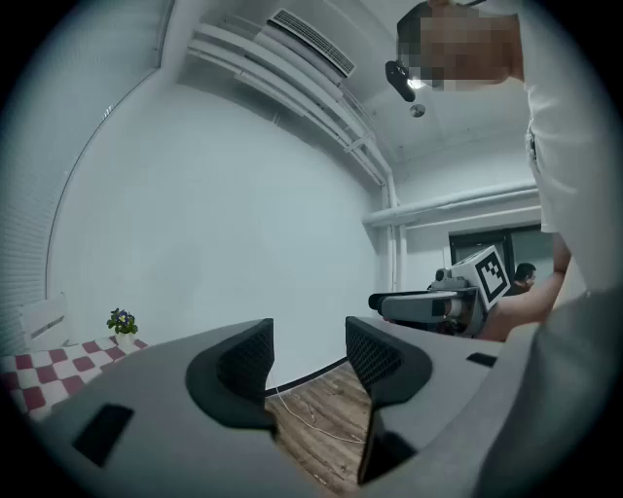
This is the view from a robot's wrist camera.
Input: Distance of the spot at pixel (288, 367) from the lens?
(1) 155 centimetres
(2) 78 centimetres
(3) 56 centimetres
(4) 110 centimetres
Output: 4
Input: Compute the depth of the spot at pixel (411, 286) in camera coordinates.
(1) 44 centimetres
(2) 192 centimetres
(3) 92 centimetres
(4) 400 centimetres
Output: 2
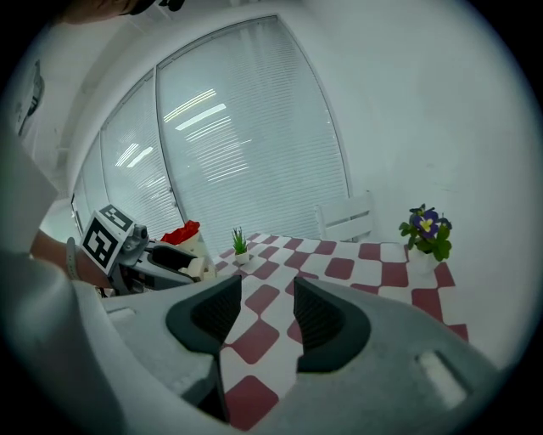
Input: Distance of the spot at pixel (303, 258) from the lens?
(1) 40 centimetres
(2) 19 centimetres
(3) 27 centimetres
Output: 1
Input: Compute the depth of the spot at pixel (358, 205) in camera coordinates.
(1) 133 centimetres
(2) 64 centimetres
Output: 2
